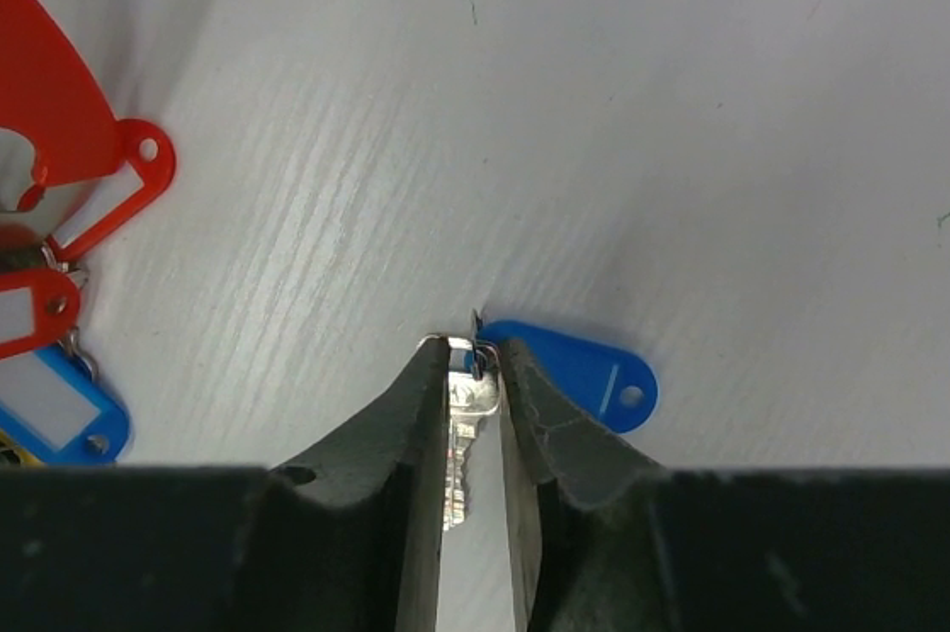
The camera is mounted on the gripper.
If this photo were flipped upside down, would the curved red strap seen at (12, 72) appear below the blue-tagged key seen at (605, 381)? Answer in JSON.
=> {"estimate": "yes"}
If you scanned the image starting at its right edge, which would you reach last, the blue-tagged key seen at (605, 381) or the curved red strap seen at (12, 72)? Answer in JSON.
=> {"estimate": "the curved red strap"}
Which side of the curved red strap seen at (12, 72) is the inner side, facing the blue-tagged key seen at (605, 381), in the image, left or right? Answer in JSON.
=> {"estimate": "right"}
